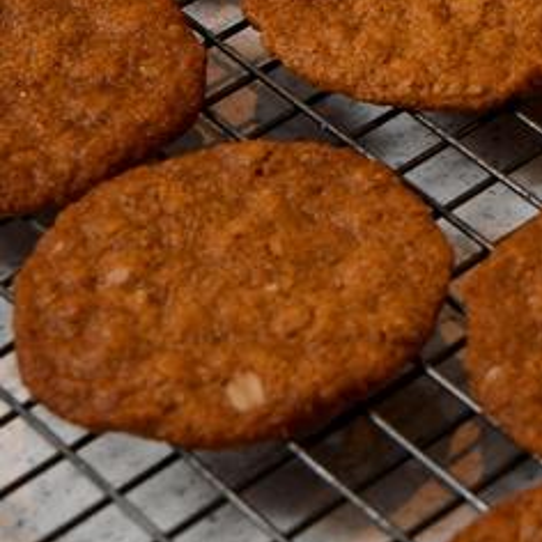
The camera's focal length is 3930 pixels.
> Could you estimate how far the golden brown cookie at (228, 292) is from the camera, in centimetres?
Approximately 81 cm
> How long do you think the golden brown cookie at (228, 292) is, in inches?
Approximately 4 in
